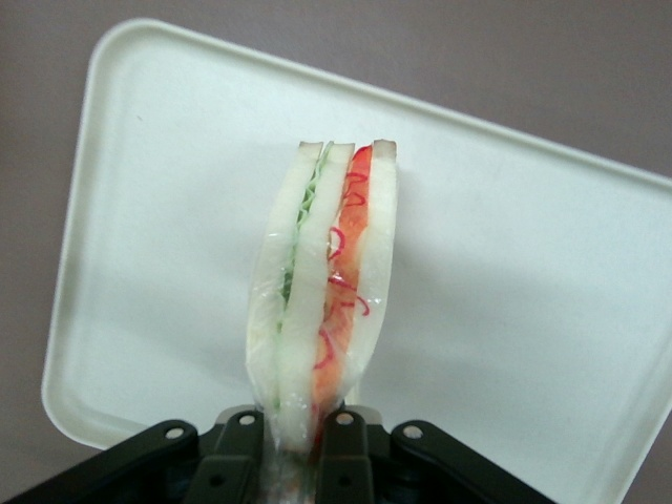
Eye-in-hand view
Q1. what depth is the spot at x=194, y=404 at
Report lengths in millimeters. Format: JSON
A1. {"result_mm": 272}

Q2. Please verify whether the lens is less than 290 mm from the sandwich @ x=320, y=289. Format: JSON
A2. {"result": true}

Q3. For the spot at x=30, y=383 and the spot at x=484, y=238, which is farther from the camera? Format: JSON
A3. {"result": "spot at x=30, y=383"}

Q4. Estimate the distance that separates the cream tray @ x=158, y=242 and the brown counter @ x=42, y=117. Report lengths in millimeters. Format: JSON
A4. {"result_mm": 99}

Q5. How far is the spot at x=184, y=16 to the sandwich @ x=320, y=289, in millimeters? Format: JSON
A5. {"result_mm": 192}

Q6. At what distance from the camera does the cream tray @ x=158, y=242 appear, in millimeters? Format: JSON
A6. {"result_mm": 251}

